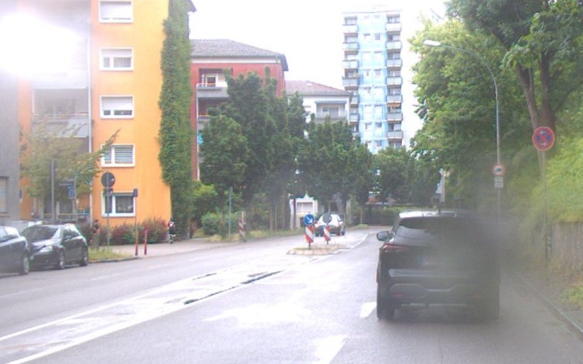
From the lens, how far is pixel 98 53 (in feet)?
234

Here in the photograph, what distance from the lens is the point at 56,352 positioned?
13.4m

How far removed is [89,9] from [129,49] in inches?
148

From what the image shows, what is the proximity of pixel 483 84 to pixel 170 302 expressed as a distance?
43599 mm

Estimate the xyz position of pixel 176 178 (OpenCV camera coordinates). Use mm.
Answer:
(-6875, -208, 70852)

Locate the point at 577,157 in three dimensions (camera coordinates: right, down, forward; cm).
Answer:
(788, -65, 3092)

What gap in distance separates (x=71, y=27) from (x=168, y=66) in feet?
19.4

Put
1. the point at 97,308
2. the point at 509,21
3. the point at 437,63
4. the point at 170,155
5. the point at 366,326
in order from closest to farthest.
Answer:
the point at 366,326 → the point at 97,308 → the point at 509,21 → the point at 170,155 → the point at 437,63

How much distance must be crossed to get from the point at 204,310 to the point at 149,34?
5362cm

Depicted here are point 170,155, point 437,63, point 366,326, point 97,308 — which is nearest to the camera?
point 366,326

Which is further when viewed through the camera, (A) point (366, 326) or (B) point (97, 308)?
(B) point (97, 308)

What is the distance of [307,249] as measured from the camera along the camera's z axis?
43669 mm

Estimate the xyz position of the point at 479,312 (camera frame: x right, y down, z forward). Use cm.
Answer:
(258, 172, 1557)

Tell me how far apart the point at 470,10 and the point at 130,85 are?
27324 millimetres

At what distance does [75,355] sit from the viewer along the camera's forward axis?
13072 mm

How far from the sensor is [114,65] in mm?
71429

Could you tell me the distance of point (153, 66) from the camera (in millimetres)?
71113

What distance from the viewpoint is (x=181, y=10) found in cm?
7310

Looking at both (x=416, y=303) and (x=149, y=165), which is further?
(x=149, y=165)

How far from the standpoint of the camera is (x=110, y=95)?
7113 cm

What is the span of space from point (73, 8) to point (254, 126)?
561 inches

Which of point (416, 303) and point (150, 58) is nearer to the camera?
point (416, 303)

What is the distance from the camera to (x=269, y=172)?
80.4 metres
